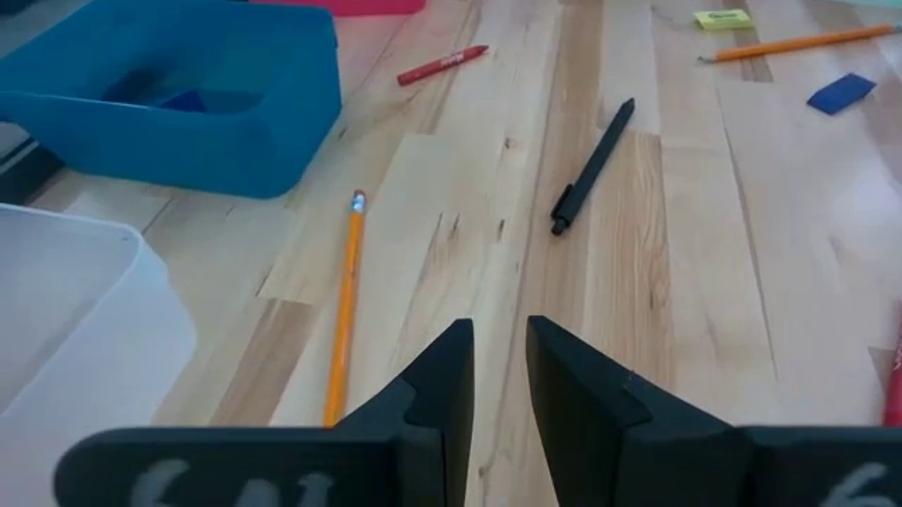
### In a photo editor, should I drag the black pen near [574, 195] right or left to bring it horizontally closer to the red crayon near [433, 68]?
left

### A person stands in front of the camera, facing it. Which of their hands, left or right, is nearer to the blue bin near [164, 120]?
right

### Suppose the black pen near [574, 195] and the orange pencil near [812, 41] switched positions. On which side of the orange pencil near [812, 41] would the black pen near [574, 195] then be, right or left?
right

### To push the orange pencil near [812, 41] closer to the red crayon near [433, 68], which way in the camera image should the gripper shove it, left or right?
left

